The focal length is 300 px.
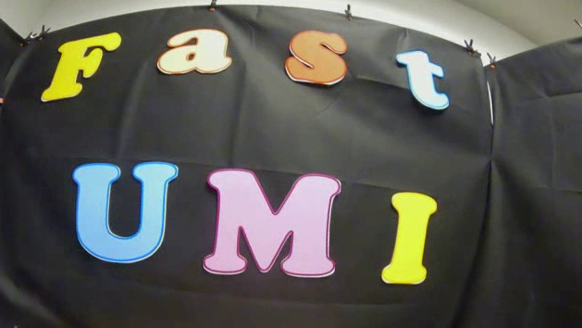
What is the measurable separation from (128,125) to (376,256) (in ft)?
2.720

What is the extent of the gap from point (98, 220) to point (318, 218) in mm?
612

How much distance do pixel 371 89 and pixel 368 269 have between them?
0.615 meters

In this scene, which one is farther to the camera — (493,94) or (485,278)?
(493,94)

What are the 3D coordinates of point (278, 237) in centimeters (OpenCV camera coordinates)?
(-3.2, 21.4, 75.2)

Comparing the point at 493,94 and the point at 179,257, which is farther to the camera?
the point at 493,94

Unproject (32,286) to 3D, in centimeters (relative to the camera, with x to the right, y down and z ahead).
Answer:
(-82.5, 38.3, 62.8)

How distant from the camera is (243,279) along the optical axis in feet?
2.335

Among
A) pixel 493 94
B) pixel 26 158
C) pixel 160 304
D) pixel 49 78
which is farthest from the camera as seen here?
pixel 493 94

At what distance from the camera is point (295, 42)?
932mm

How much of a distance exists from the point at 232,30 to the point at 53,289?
43.59 inches

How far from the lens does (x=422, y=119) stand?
0.907m

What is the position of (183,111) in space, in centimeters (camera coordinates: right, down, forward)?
(-29.8, -18.5, 82.8)

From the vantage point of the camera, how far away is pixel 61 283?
2.115 ft

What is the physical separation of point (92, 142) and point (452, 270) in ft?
3.923

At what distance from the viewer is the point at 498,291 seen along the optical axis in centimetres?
70.8

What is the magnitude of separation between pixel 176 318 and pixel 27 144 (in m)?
0.851

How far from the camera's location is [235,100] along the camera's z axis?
850 mm

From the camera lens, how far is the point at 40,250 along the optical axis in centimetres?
66.7

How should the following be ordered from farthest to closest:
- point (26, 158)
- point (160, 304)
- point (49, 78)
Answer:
point (49, 78) > point (26, 158) > point (160, 304)

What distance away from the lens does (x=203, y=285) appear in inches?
27.31

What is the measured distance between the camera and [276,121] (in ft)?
2.766

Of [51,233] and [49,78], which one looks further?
[49,78]
